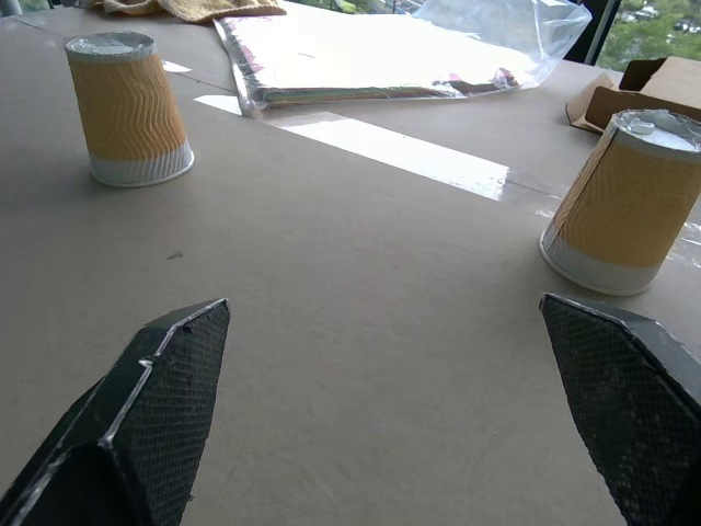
- What's the length of the vector from the point at (508, 258) to the back cup at (627, 203)? No need to be exact. Use a full sentence.
- The vector from the point at (508, 258) to the back cup at (627, 203) has a length of 3 in.
- Looking at this photo, is the point at (352, 275) or the point at (493, 202) farther from where the picture was taken? Use a full sentence.
- Comparing how far the point at (352, 275) and the point at (493, 202) are from the camera, the farther is the point at (493, 202).
- How far is the point at (560, 150) from me, looking through this camera? No need to be exact. Use a full sentence.
- The distance between the camera and the point at (560, 150) comes out to 15 in.
- I need to know which is nearer the camera, the point at (68, 196) or the back cup at (627, 203). Use a full sentence.
- In this photo, of the point at (68, 196) and the back cup at (627, 203), the one closer to the camera is the back cup at (627, 203).
- Looking at this photo, is the point at (508, 258) farther from the camera than the point at (681, 507)? (yes/no)
- Yes
- Depth to the point at (147, 70), please. No need to be exact. Use a full sentence.
- In this image, the depth of the point at (147, 70) is roughly 10 in.
